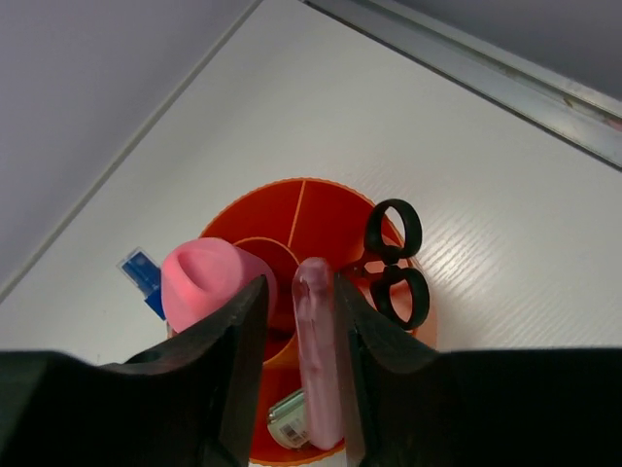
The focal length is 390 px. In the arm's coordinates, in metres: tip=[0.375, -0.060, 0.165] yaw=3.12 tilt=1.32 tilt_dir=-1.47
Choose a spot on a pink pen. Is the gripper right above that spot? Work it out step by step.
Pink pen: pixel (312, 287)
Where the gripper would land: (299, 286)
Offset right in the picture ≈ 0.006 m
Offset up in the picture ≈ -0.001 m
Picture right, in the arm's axes = (cos(yaw), sin(yaw)) = (cos(3.12), sin(3.12)) = (-1.000, 0.022)
Picture up, in the arm's axes = (-sin(yaw), cos(yaw)) = (-0.022, -1.000)
Move = offset right × picture right + offset up × picture up = 0.006 × (-1.000, 0.022) + (-0.001) × (-0.022, -1.000) = (-0.006, 0.001) m
Target = tip + move = (0.375, -0.060) + (-0.006, 0.001) = (0.369, -0.059) m
Distance to move = √((-0.006)² + 0.001²) = 0.006 m
Lined up (within 0.02 m)? 0.006 < 0.02, so yes
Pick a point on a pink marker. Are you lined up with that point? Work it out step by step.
Pink marker: pixel (206, 271)
Where the gripper would land: (299, 286)
Offset right in the picture ≈ -0.029 m
Offset up in the picture ≈ 0.004 m
Picture right, in the arm's axes = (cos(yaw), sin(yaw)) = (cos(3.12), sin(3.12)) = (-1.000, 0.022)
Picture up, in the arm's axes = (-sin(yaw), cos(yaw)) = (-0.022, -1.000)
Move = offset right × picture right + offset up × picture up = -0.029 × (-1.000, 0.022) + 0.004 × (-0.022, -1.000) = (0.029, -0.005) m
Target = tip + move = (0.375, -0.060) + (0.029, -0.005) = (0.404, -0.065) m
Distance to move = √(0.029² + (-0.005)²) = 0.029 m
Lined up (within 0.02 m)? 0.029 ≥ 0.02, so no
